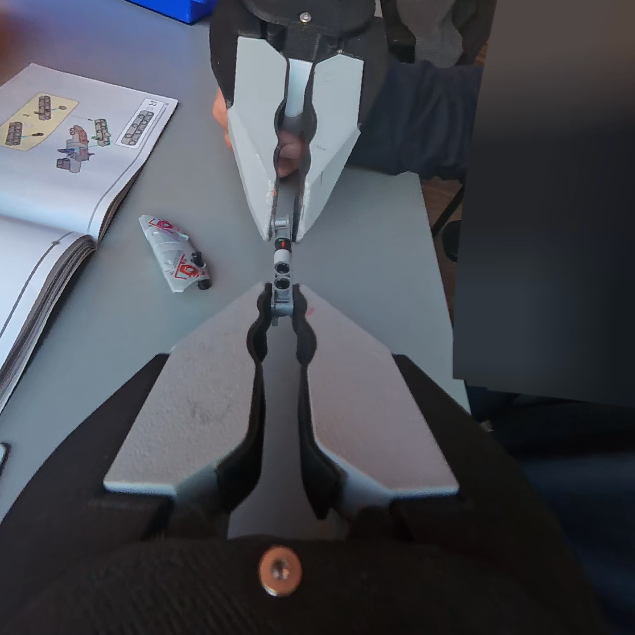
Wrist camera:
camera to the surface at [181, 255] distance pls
About 196 mm.
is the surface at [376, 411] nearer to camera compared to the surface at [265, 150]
Yes.
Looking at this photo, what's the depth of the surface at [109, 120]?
About 278 mm.
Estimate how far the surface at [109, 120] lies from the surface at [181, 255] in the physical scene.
About 176 mm.
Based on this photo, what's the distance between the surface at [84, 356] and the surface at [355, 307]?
About 159 mm.
